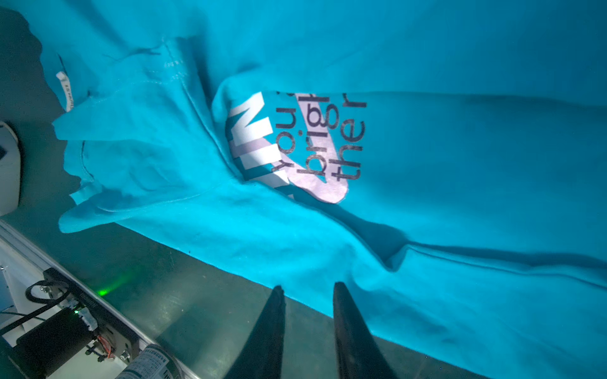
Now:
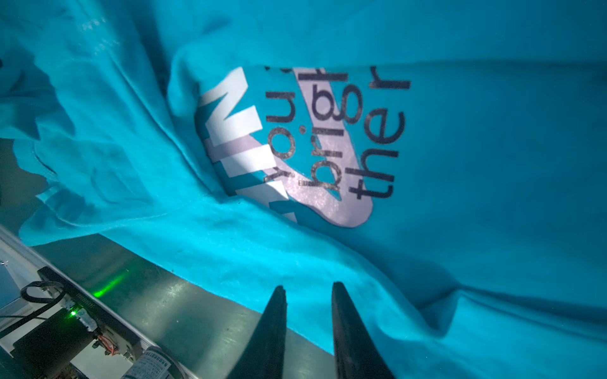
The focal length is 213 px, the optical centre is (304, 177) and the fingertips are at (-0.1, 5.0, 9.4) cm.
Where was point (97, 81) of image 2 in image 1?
[164, 97]
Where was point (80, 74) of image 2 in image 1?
[152, 91]
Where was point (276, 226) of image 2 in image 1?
[281, 202]
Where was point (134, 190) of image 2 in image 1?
[170, 180]
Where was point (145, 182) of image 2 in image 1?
[184, 171]
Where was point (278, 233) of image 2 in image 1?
[282, 208]
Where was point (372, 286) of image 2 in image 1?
[350, 248]
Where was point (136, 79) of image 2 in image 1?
[194, 97]
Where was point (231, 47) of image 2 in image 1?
[258, 78]
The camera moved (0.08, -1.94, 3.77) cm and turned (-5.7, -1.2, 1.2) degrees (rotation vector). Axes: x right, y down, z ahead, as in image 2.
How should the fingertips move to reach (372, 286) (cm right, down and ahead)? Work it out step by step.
In image 1: (350, 248)
Lens distortion: small
Corrected for the turn = (350, 248) rotated by (5.7, 1.2, -1.2) degrees = (355, 224)
Disparity in y = 224 − 286 = -62 px
Pixels from centre = 224 − 177 = 47 px
Depth = (focal length × move down − pixels from centre × move ahead) / disparity = (213 × (-1.94) − 47 × 3.77) / (-62) = (-413.22 − 177.19) / (-62) = -590.41 / (-62) = 9.5 cm
Right of the camera ≈ 3.0 cm
Down from the camera ≈ 4.6 cm
Offset = (right, down, depth) − fingertips = (3.0, 4.6, 9.5) − (-0.1, 5.0, 9.4) = (3.1, -0.4, 0.1) cm
Between the fingers? maybe
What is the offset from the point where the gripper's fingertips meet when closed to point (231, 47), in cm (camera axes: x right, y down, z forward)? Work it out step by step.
In image 1: (258, 78)
Lens distortion: small
Corrected for the turn = (258, 78) rotated by (5.7, 1.2, -1.2) degrees = (258, 52)
Disparity in x = 258 − 231 = 27 px
Pixels from centre = 258 − 304 = -46 px
Depth = (focal length × move right − pixels from centre × move ahead) / disparity = (213 × 0.08 − (-46) × 3.77) / 27 = (17.04 − (-173.42)) / 27 = 190.46 / 27 = 7.1 cm
Right of the camera ≈ -2.4 cm
Down from the camera ≈ -4.1 cm
Offset = (right, down, depth) − fingertips = (-2.4, -4.1, 7.1) − (-0.1, 5.0, 9.4) = (-2.3, -9.1, -2.3) cm
Between the fingers? no
